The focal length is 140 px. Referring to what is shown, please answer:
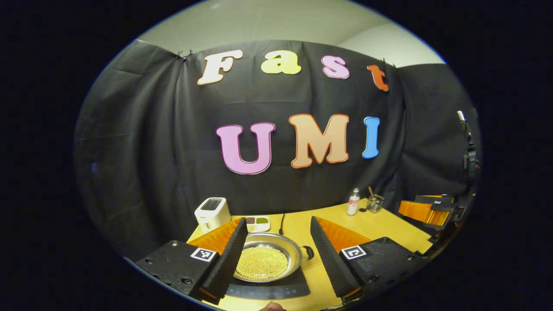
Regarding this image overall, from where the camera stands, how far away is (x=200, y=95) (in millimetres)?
684

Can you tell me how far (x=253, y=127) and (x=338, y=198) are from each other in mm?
711

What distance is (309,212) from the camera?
0.771 metres

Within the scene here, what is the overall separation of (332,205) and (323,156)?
38.3 cm

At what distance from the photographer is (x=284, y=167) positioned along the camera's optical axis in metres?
0.744

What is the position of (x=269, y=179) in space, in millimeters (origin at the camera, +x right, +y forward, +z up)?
(-42, 749, -137)

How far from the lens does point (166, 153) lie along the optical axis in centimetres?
63.5

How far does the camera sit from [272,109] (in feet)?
2.292

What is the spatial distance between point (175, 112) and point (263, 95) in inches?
22.98

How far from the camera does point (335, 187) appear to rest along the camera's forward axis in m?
0.777

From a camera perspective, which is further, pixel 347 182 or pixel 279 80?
pixel 347 182

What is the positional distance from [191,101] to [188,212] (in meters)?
0.822

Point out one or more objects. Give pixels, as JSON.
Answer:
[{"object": "bench", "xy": [389, 227]}]

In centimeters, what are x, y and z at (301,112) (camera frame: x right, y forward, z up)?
(13.4, 70.5, 27.7)

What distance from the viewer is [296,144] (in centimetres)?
72.6

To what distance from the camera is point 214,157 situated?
723 mm

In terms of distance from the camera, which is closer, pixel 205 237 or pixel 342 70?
pixel 205 237
